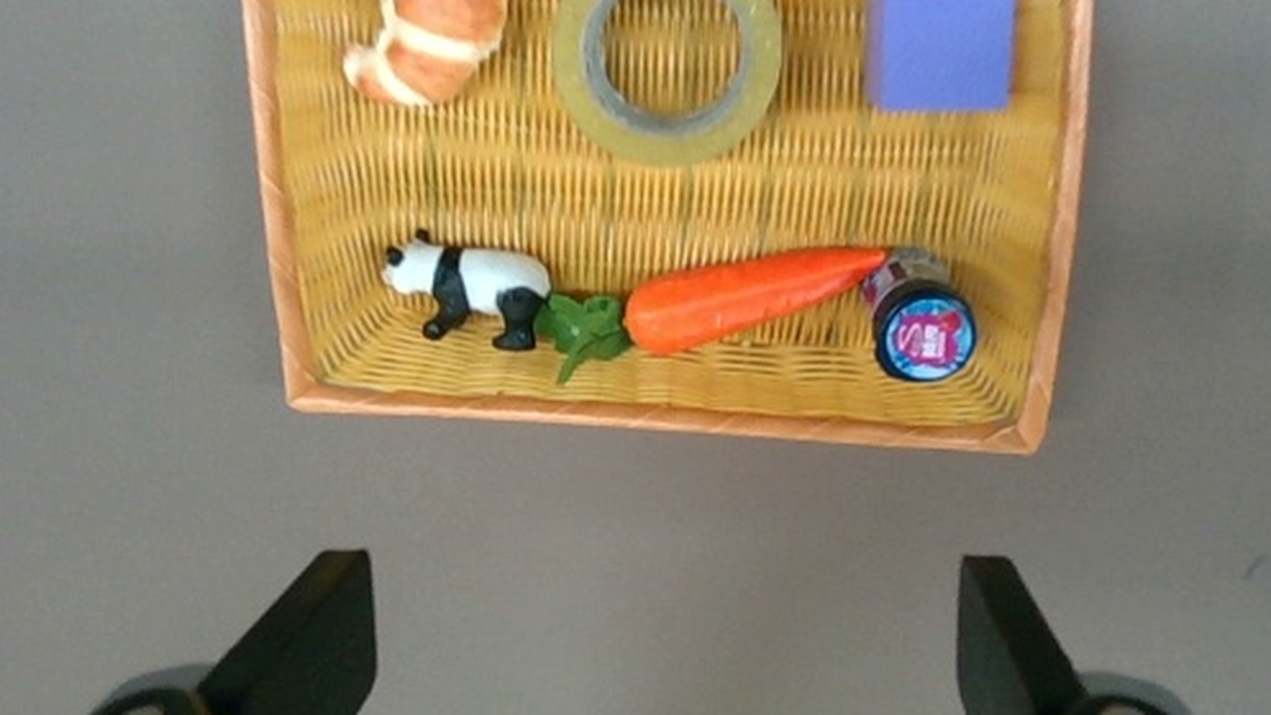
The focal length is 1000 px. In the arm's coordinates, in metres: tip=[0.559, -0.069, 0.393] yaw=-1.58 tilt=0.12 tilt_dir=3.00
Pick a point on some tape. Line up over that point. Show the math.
Tape: pixel (644, 137)
Spot straight below the gripper: (719, 208)
Offset right in the image ≈ -0.034 m
Offset up in the image ≈ 0.045 m
Image right, in the arm's axes = (cos(yaw), sin(yaw)) = (cos(-1.58), sin(-1.58)) = (-0.009, -1.000)
Image up, in the arm's axes = (-sin(yaw), cos(yaw)) = (1.000, -0.009)
Move = offset right · image right + offset up · image up = -0.034 · (-0.009, -1.000) + 0.045 · (1.000, -0.009) = (0.045, 0.034) m
Target = tip + move = (0.559, -0.069) + (0.045, 0.034) = (0.604, -0.035) m
Length of the move = √(0.045² + 0.034²) = 0.056 m
Lined up already (within 0.02 m)? 0.056 ≥ 0.02, so no
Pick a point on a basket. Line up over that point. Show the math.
Basket: pixel (495, 170)
Spot straight below the gripper: (719, 208)
Offset right in the image ≈ -0.121 m
Offset up in the image ≈ 0.023 m
Image right, in the arm's axes = (cos(yaw), sin(yaw)) = (cos(-1.58), sin(-1.58)) = (-0.009, -1.000)
Image up, in the arm's axes = (-sin(yaw), cos(yaw)) = (1.000, -0.009)
Move = offset right · image right + offset up · image up = -0.121 · (-0.009, -1.000) + 0.023 · (1.000, -0.009) = (0.024, 0.121) m
Target = tip + move = (0.559, -0.069) + (0.024, 0.121) = (0.583, 0.052) m
Length of the move = √(0.024² + 0.121²) = 0.123 m
Lined up already (within 0.02 m)? 0.123 ≥ 0.02, so no
